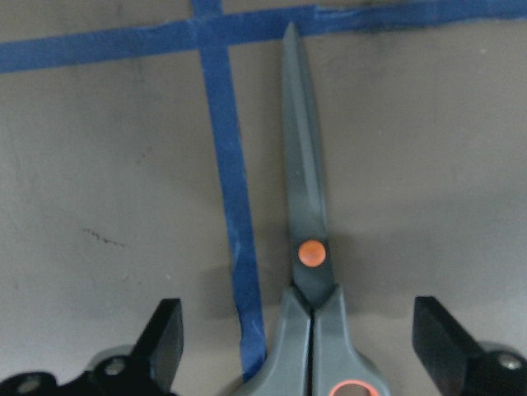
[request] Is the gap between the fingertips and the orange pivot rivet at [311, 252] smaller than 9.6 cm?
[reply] yep
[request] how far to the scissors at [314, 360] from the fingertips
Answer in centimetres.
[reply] 1.3 cm
